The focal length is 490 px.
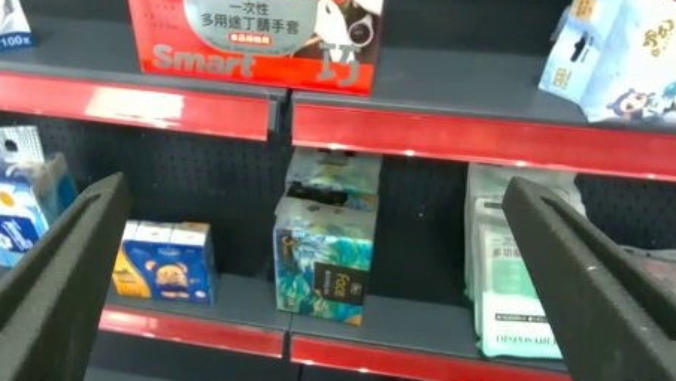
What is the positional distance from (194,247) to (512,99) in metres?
0.430

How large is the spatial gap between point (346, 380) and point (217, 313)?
0.427m

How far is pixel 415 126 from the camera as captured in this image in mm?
471

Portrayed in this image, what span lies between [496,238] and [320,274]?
0.270m

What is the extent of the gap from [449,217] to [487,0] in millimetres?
396

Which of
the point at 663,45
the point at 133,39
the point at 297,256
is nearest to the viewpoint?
the point at 663,45

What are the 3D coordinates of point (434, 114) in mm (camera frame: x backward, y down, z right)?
(-468, -69, 89)

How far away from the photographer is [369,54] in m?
0.460

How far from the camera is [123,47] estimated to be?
1.722 ft

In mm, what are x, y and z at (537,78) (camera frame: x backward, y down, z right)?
(-534, -114, 204)

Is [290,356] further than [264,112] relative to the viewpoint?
Yes

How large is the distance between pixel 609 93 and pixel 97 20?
552 millimetres

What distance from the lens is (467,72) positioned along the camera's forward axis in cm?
53.7

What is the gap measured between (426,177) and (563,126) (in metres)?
0.428

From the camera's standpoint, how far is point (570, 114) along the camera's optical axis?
0.484 meters

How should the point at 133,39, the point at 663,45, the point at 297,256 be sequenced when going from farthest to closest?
the point at 297,256
the point at 133,39
the point at 663,45

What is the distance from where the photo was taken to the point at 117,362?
3.291ft

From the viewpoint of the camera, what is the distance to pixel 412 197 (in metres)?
0.921

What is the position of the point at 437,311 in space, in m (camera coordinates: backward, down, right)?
(-0.783, 0.190, 0.156)

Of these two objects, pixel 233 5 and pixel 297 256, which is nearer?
pixel 233 5

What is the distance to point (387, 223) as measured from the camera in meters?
0.924

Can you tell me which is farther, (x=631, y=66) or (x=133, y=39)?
(x=133, y=39)

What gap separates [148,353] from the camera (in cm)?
102.5
